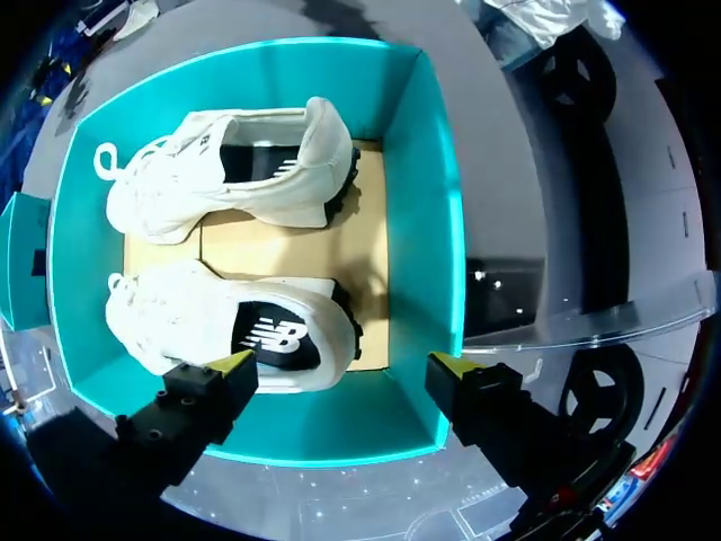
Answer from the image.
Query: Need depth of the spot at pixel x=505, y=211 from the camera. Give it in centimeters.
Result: I'd estimate 28.3 cm.
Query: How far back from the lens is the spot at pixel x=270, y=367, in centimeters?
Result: Depth: 17.9 cm.
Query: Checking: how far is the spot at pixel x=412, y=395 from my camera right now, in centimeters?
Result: Somewhere near 17.5 cm.
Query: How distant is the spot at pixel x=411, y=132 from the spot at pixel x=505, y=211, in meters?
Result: About 0.209 m, straight-line.
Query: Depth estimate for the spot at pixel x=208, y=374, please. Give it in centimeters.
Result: Estimated at 7.0 cm.
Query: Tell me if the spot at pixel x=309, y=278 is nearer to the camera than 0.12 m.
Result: No.
